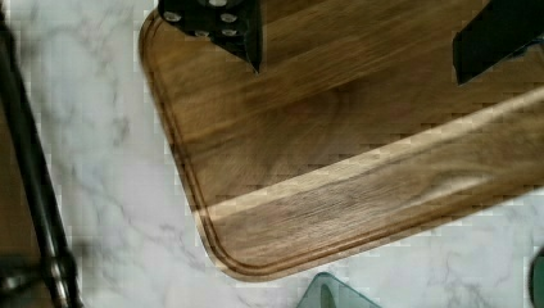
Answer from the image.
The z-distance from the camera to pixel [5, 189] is 38.2 centimetres.
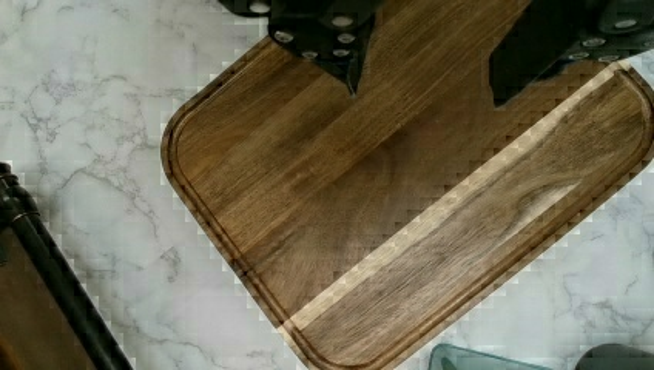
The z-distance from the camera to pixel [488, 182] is 42.8 centimetres.
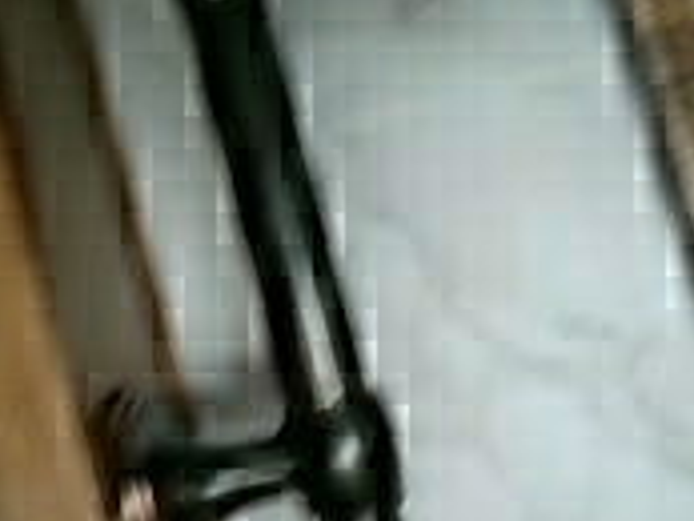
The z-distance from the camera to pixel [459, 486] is 37.2 centimetres.
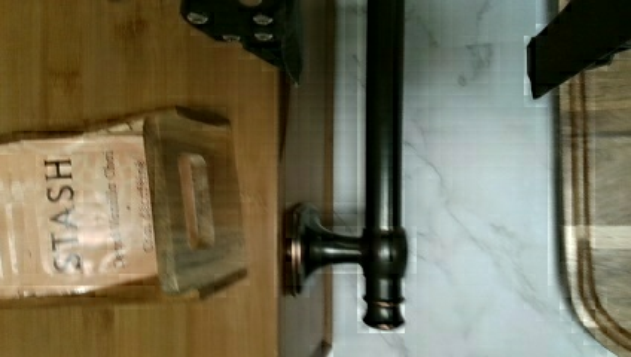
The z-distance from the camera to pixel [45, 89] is 25.6 centimetres.
